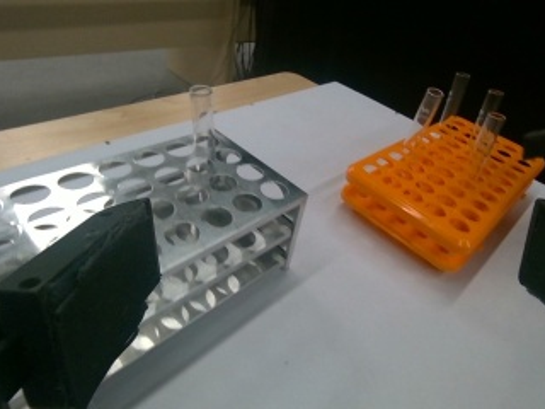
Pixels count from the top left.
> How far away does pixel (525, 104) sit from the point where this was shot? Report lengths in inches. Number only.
36.7
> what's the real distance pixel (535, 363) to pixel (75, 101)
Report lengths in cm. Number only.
204.2
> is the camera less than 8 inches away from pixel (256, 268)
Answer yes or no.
No.
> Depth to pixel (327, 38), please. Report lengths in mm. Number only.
1368
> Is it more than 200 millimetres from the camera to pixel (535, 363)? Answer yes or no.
Yes.
